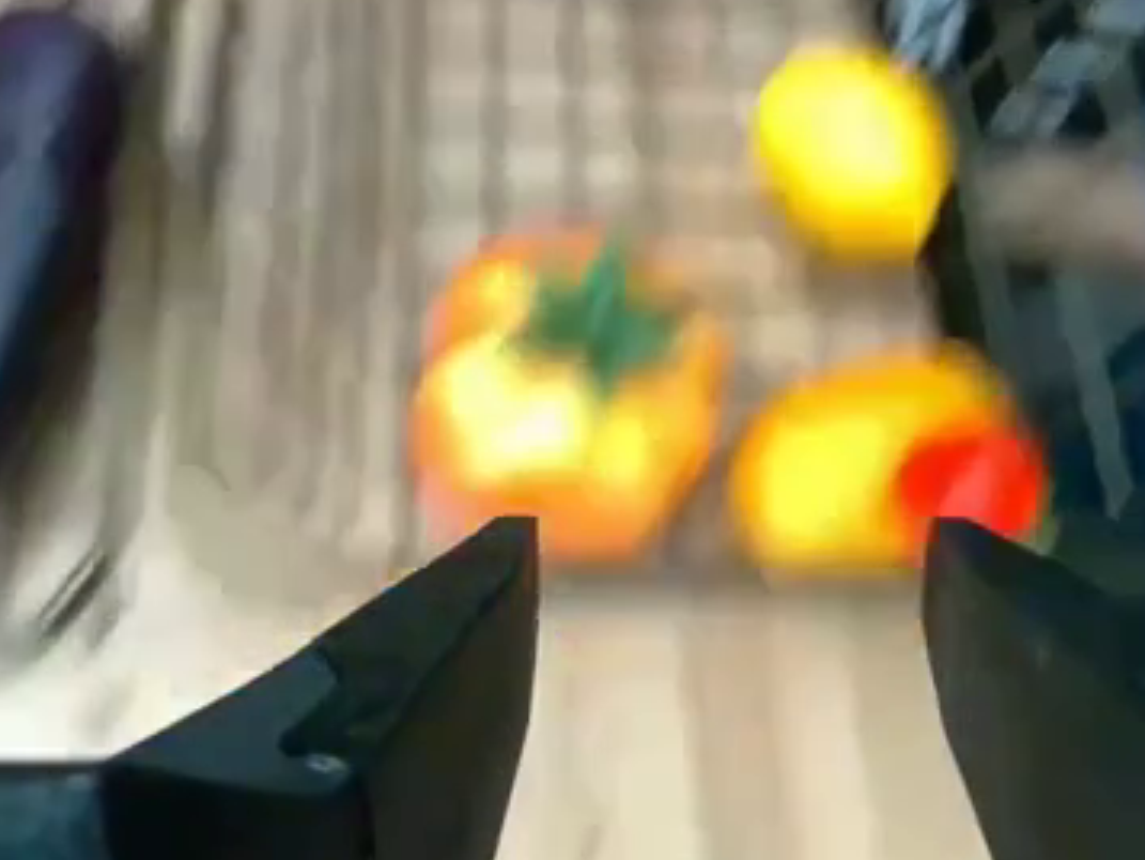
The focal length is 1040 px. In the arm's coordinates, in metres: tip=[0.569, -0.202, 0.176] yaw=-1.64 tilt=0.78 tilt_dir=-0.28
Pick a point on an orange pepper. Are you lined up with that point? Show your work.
Orange pepper: pixel (572, 386)
Going straight down, the gripper lands at: (551, 731)
Error right in the image ~ -0.004 m
Error up in the image ~ 0.070 m
Image right, in the arm's axes = (cos(yaw), sin(yaw)) = (cos(-1.64), sin(-1.64)) = (-0.069, -0.998)
Image up, in the arm's axes = (-sin(yaw), cos(yaw)) = (0.998, -0.069)
Move = error right * image right + error up * image up = -0.004 * (-0.069, -0.998) + 0.070 * (0.998, -0.069) = (0.070, -0.001) m
Target = tip + move = (0.569, -0.202) + (0.070, -0.001) = (0.639, -0.203) m
Distance to move = sqrt(0.070**2 + (-0.001)**2) = 0.070 m
Lined up (within 0.02 m)? 0.070 >= 0.02, so no
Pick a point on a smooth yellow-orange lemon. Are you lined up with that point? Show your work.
Smooth yellow-orange lemon: pixel (848, 117)
Going straight down, the gripper lands at: (551, 731)
Error right in the image ~ 0.073 m
Error up in the image ~ 0.162 m
Image right, in the arm's axes = (cos(yaw), sin(yaw)) = (cos(-1.64), sin(-1.64)) = (-0.069, -0.998)
Image up, in the arm's axes = (-sin(yaw), cos(yaw)) = (0.998, -0.069)
Move = error right * image right + error up * image up = 0.073 * (-0.069, -0.998) + 0.162 * (0.998, -0.069) = (0.157, -0.084) m
Target = tip + move = (0.569, -0.202) + (0.157, -0.084) = (0.726, -0.286) m
Distance to move = sqrt(0.157**2 + (-0.084)**2) = 0.178 m
Lined up (within 0.02 m)? 0.178 >= 0.02, so no
